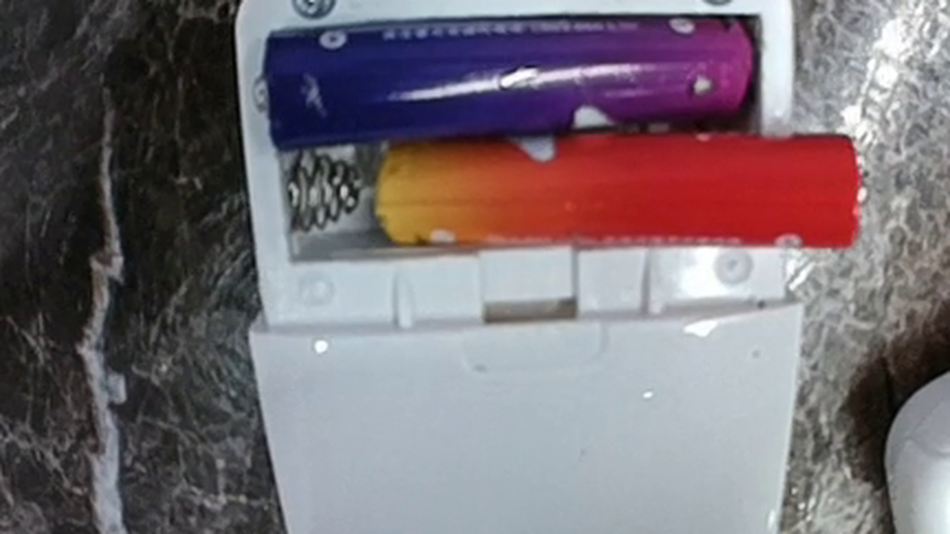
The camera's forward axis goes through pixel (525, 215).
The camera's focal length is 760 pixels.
Prompt: From the gripper camera's point of view, where exactly is the blue-purple cylindrical battery? Please answer with x, y, z in centimetres using the axes x forward, y right, z down.
Response: (6.3, -0.6, -1.2)

